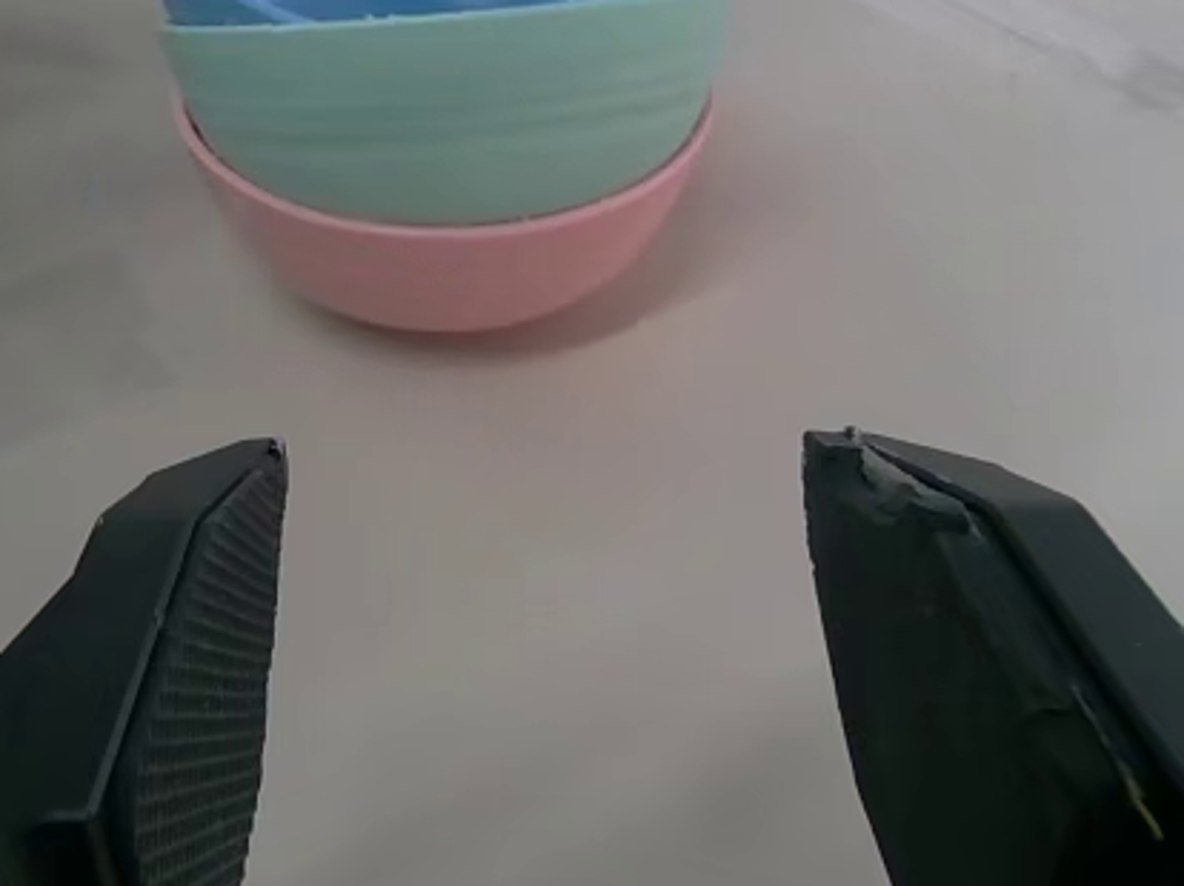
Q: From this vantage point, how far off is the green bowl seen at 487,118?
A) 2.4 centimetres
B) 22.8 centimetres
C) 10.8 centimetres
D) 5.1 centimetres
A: B
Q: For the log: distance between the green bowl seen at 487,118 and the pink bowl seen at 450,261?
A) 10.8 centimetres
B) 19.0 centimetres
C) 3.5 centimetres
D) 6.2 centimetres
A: C
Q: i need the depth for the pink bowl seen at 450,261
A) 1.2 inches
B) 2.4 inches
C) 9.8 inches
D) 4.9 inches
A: C
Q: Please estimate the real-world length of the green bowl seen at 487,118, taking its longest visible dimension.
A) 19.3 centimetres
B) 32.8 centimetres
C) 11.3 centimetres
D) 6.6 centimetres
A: C
